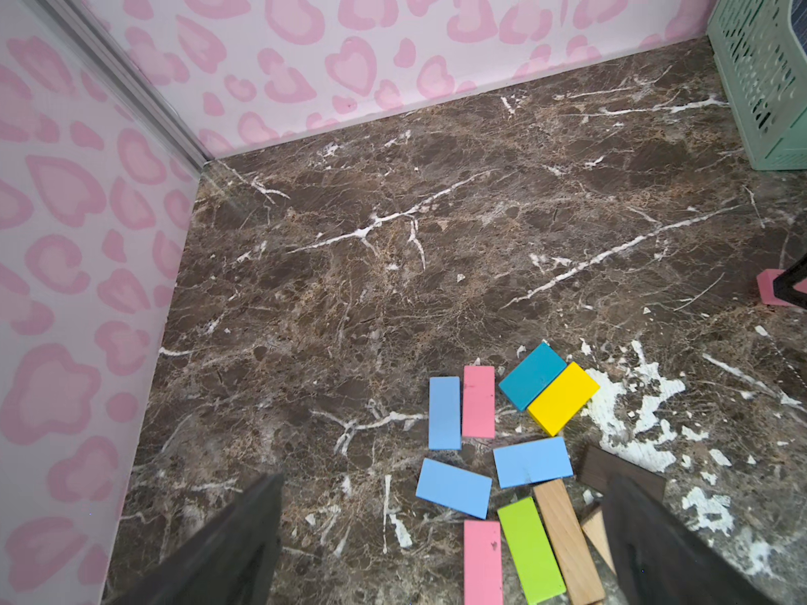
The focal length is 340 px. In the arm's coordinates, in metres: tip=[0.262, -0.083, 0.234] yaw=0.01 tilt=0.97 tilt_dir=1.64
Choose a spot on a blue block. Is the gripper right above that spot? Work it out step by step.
Blue block: pixel (450, 486)
Going straight down, the gripper lands at: (466, 496)
Error right in the picture ~ -0.013 m
Error up in the picture ~ 0.008 m
Picture right, in the arm's axes = (cos(yaw), sin(yaw)) = (cos(0.01), sin(0.01)) = (1.000, 0.010)
Picture up, in the arm's axes = (-sin(yaw), cos(yaw)) = (-0.010, 1.000)
Move = error right * picture right + error up * picture up = -0.013 * (1.000, 0.010) + 0.008 * (-0.010, 1.000) = (-0.013, 0.008) m
Target = tip + move = (0.262, -0.083) + (-0.013, 0.008) = (0.249, -0.075) m
Distance to move = sqrt((-0.013)**2 + 0.008**2) = 0.015 m
Lined up (within 0.02 m)? 0.015 < 0.02, so yes
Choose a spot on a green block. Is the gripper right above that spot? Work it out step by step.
Green block: pixel (538, 570)
Going straight down, the gripper lands at: (466, 496)
Error right in the picture ~ 0.052 m
Error up in the picture ~ -0.045 m
Picture right, in the arm's axes = (cos(yaw), sin(yaw)) = (cos(0.01), sin(0.01)) = (1.000, 0.010)
Picture up, in the arm's axes = (-sin(yaw), cos(yaw)) = (-0.010, 1.000)
Move = error right * picture right + error up * picture up = 0.052 * (1.000, 0.010) + (-0.045) * (-0.010, 1.000) = (0.052, -0.044) m
Target = tip + move = (0.262, -0.083) + (0.052, -0.044) = (0.314, -0.127) m
Distance to move = sqrt(0.052**2 + (-0.044)**2) = 0.068 m
Lined up (within 0.02 m)? 0.068 >= 0.02, so no
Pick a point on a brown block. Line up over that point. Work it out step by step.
Brown block: pixel (578, 570)
Going straight down, the gripper lands at: (466, 496)
Error right in the picture ~ 0.081 m
Error up in the picture ~ -0.045 m
Picture right, in the arm's axes = (cos(yaw), sin(yaw)) = (cos(0.01), sin(0.01)) = (1.000, 0.010)
Picture up, in the arm's axes = (-sin(yaw), cos(yaw)) = (-0.010, 1.000)
Move = error right * picture right + error up * picture up = 0.081 * (1.000, 0.010) + (-0.045) * (-0.010, 1.000) = (0.081, -0.044) m
Target = tip + move = (0.262, -0.083) + (0.081, -0.044) = (0.343, -0.127) m
Distance to move = sqrt(0.081**2 + (-0.044)**2) = 0.092 m
Lined up before the move (within 0.02 m)? 0.092 >= 0.02, so no
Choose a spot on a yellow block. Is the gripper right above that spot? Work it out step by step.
Yellow block: pixel (575, 387)
Going straight down, the gripper lands at: (466, 496)
Error right in the picture ~ 0.100 m
Error up in the picture ~ 0.080 m
Picture right, in the arm's axes = (cos(yaw), sin(yaw)) = (cos(0.01), sin(0.01)) = (1.000, 0.010)
Picture up, in the arm's axes = (-sin(yaw), cos(yaw)) = (-0.010, 1.000)
Move = error right * picture right + error up * picture up = 0.100 * (1.000, 0.010) + 0.080 * (-0.010, 1.000) = (0.099, 0.081) m
Target = tip + move = (0.262, -0.083) + (0.099, 0.081) = (0.361, -0.002) m
Distance to move = sqrt(0.099**2 + 0.081**2) = 0.128 m
Lined up (within 0.02 m)? 0.128 >= 0.02, so no
